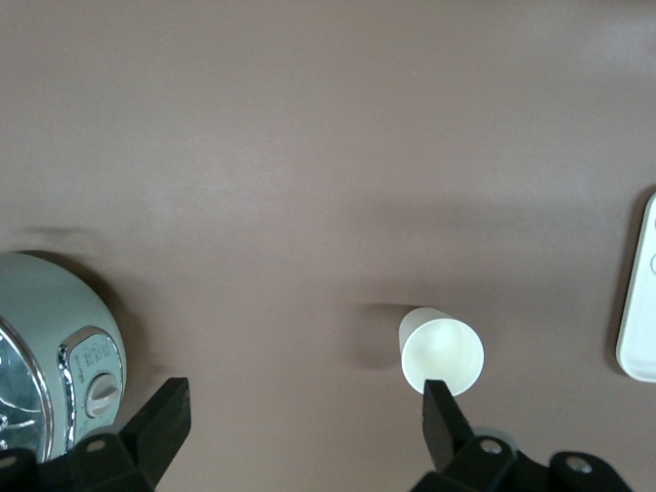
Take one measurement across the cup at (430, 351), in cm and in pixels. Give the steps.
Actual size ≈ 8.0 cm
Edge pixels: (401, 351), (483, 351)
Size in pixels = 483 - 401 = 82 px
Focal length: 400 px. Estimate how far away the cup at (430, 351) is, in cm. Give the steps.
Distance from the camera = focal length × actual size / size in pixels = 400 × 8.0 / 82 = 39.0 cm
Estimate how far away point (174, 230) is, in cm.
44.3
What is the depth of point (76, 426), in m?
0.353
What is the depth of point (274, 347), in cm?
45.7
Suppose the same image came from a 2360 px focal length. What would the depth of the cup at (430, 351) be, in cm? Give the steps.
Distance from the camera = focal length × actual size / size in pixels = 2360 × 8.0 / 82 = 230.2 cm
